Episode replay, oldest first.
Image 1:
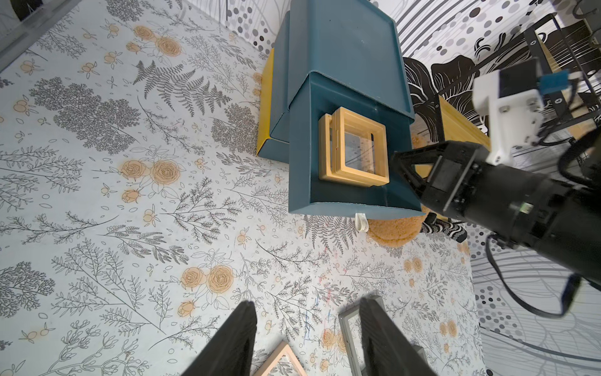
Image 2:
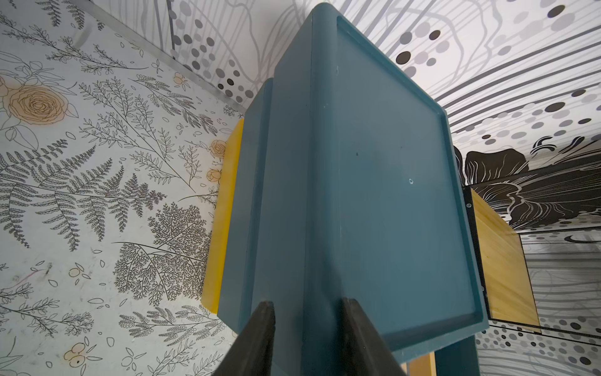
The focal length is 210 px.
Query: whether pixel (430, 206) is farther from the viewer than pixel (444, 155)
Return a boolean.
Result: false
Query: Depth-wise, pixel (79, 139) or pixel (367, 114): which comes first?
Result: pixel (367, 114)
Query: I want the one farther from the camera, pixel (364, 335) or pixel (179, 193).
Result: pixel (179, 193)
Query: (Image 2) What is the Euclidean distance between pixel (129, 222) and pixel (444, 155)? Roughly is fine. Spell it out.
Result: thirty-five centimetres
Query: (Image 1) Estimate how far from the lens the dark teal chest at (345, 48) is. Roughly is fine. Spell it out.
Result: thirty centimetres
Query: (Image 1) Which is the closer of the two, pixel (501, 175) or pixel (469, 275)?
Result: pixel (501, 175)
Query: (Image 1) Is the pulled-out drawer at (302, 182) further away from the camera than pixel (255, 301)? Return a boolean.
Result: false
